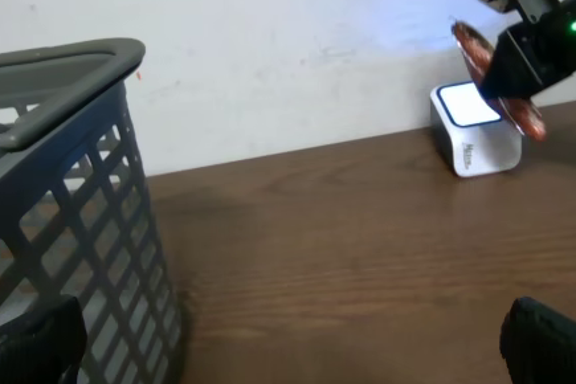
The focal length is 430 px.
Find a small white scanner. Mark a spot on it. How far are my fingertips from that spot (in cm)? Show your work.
Where the fingertips would meet: pixel (285, 321), depth: about 9.5 cm
Small white scanner: pixel (477, 139), depth: about 53.2 cm
Forward = object depth - fingertip depth = 53.2 - 9.5 = 43.7 cm
Right of the fingertips: about 23.3 cm
Down from the fingertips: about -7.0 cm
Distance = sqrt(forward^2 + right^2 + down^2) = sqrt(43.7^2 + 23.3^2 + (-7.0)^2) = 50.0 cm
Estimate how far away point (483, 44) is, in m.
0.449
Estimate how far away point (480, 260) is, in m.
0.438
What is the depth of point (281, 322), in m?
0.413
